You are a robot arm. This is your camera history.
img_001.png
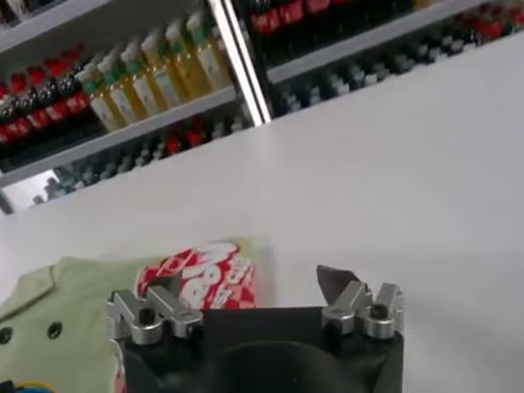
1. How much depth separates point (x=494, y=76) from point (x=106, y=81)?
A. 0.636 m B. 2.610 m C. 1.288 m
A.
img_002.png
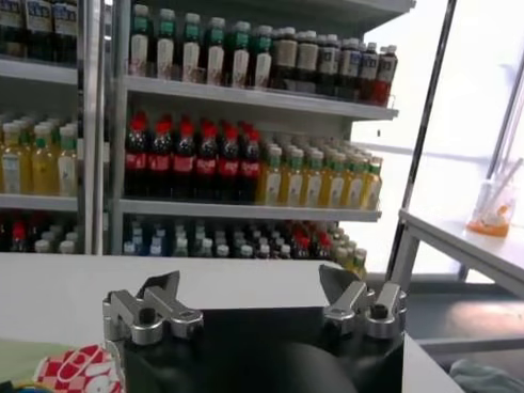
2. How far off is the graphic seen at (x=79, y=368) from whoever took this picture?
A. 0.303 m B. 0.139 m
A.
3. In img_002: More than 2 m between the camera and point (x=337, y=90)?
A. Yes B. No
B.
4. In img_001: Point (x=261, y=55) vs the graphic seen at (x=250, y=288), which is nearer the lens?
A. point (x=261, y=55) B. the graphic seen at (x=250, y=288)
B.
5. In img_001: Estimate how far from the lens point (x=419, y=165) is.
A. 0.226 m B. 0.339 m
B.
